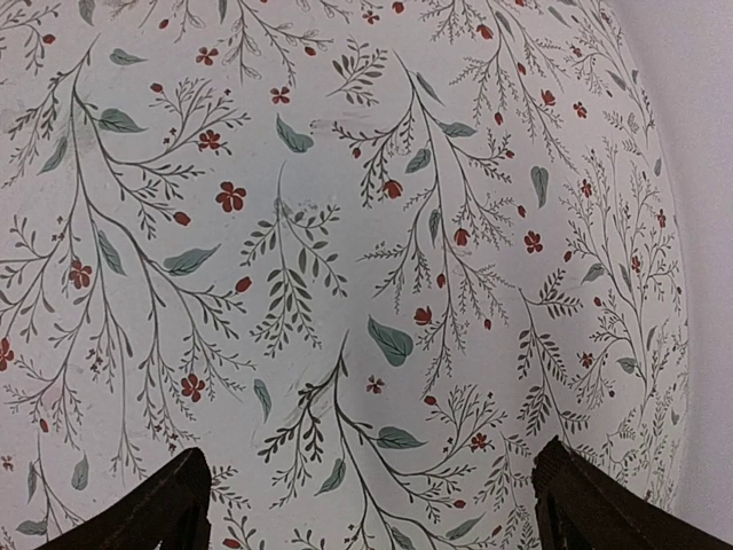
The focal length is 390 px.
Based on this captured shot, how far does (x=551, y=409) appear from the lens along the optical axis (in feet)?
0.846

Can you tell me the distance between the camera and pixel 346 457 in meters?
0.211

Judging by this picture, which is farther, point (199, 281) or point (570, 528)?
point (199, 281)

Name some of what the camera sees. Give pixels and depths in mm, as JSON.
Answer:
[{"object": "bare flowered cloth", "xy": [345, 229], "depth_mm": 219}]

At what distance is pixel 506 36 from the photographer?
269mm

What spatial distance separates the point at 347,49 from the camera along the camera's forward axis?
0.226 metres

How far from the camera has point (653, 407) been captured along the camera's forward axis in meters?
0.302

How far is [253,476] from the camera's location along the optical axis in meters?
0.194

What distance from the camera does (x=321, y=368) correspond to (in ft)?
0.689

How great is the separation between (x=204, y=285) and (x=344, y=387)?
0.095m

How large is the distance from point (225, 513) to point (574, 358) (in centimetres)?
26.5

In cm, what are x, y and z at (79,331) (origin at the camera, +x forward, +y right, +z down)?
(17.0, -15.6, 3.2)

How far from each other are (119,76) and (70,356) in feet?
0.542

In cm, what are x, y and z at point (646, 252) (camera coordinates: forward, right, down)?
(30.4, 26.3, -1.9)

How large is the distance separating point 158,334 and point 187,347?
1.7 centimetres

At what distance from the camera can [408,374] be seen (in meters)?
0.225

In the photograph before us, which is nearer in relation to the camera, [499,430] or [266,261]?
[266,261]
